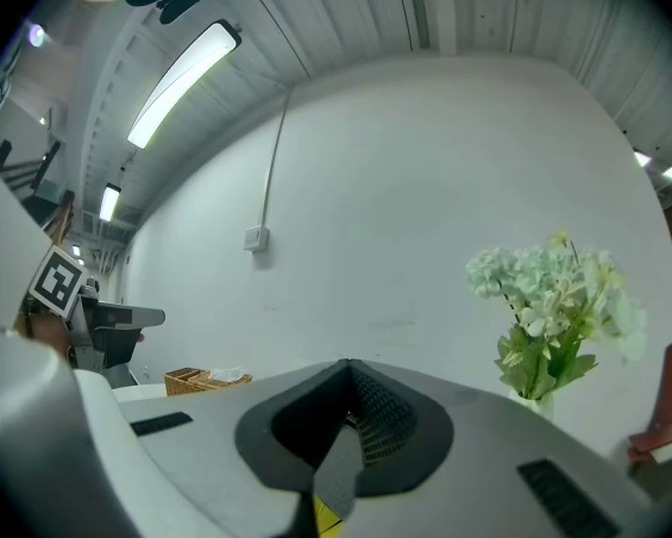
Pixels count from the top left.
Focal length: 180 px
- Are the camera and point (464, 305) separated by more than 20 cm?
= yes
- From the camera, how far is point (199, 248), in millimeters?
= 948
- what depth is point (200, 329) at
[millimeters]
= 807
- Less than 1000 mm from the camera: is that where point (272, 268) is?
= yes
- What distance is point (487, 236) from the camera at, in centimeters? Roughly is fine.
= 41
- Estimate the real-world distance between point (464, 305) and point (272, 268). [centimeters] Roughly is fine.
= 64
